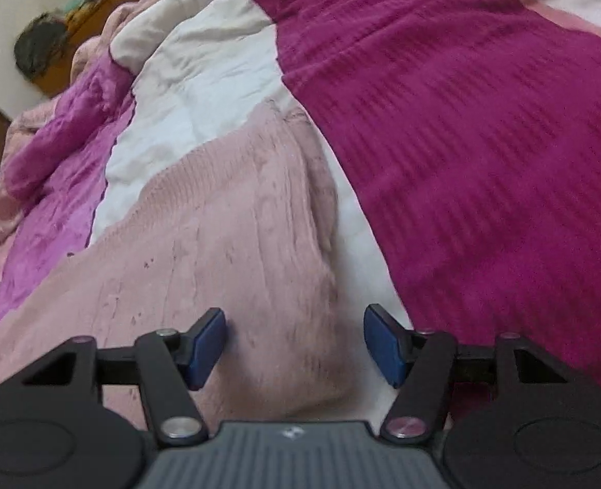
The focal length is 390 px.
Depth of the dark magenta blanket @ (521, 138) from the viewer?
14.8 centimetres.
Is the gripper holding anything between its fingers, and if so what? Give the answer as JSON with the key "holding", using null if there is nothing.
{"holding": null}
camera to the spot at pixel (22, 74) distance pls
183.8 centimetres.
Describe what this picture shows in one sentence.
An open black gripper with blue finger pads is in front of a pale pink knitted fabric lying on bedding with white, purple and magenta sections.
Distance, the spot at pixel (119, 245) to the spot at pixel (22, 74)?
255.3 centimetres.
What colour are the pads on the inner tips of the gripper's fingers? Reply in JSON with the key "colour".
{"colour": "blue"}
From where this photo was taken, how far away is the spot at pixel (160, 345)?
8.9 centimetres.
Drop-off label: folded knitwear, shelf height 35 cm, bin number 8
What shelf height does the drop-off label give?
35 cm
